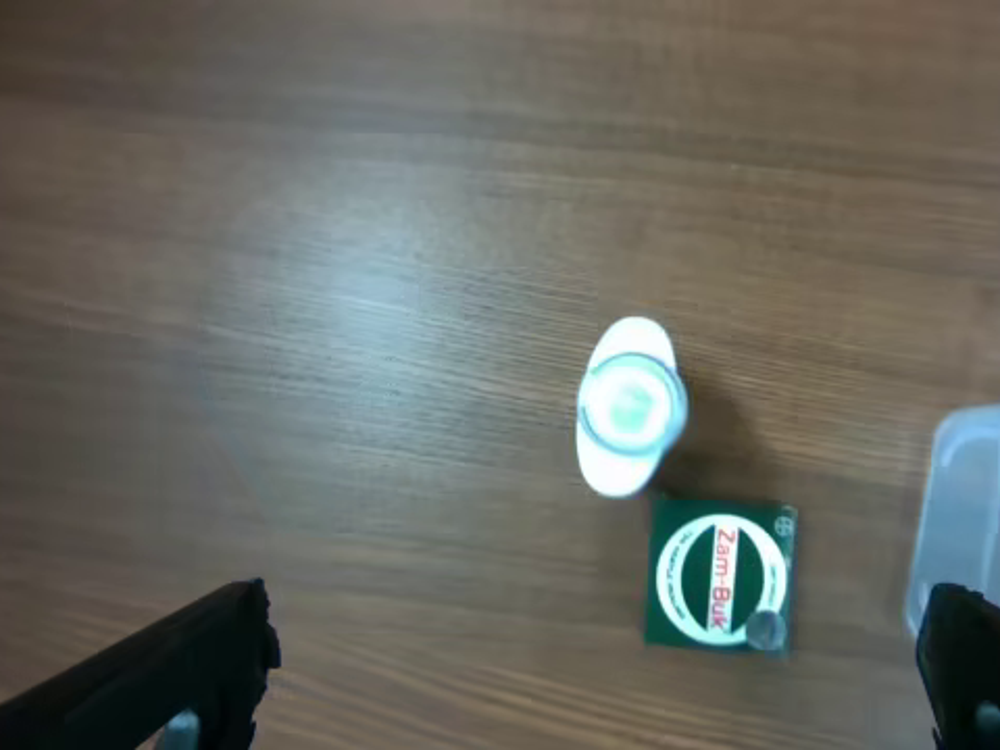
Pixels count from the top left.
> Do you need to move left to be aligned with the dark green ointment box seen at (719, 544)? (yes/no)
no
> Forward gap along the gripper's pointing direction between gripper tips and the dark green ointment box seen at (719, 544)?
Something like 15.8 centimetres.
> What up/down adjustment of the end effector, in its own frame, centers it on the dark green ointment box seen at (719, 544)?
Go 12.0 centimetres down.
